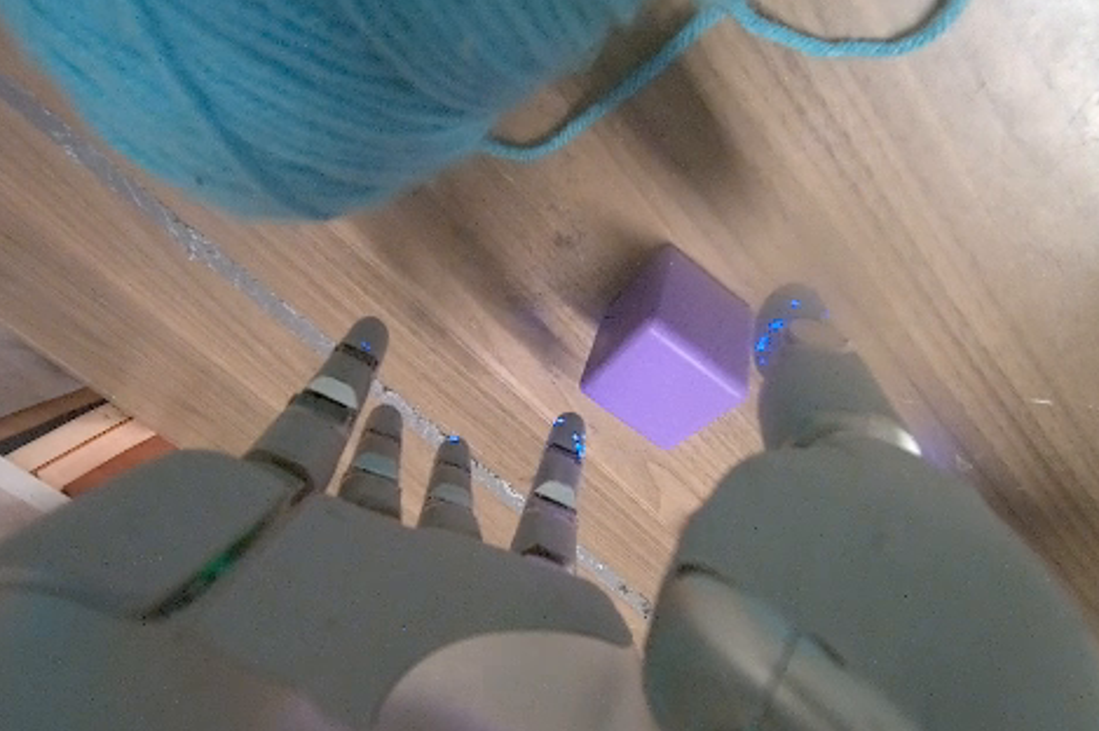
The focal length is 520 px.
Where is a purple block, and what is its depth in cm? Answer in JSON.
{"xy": [673, 373], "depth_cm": 16.3}
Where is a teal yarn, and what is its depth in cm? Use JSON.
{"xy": [333, 69], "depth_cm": 8.1}
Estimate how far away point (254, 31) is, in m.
0.08
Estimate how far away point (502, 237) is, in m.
0.20
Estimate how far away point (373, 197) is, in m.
0.12
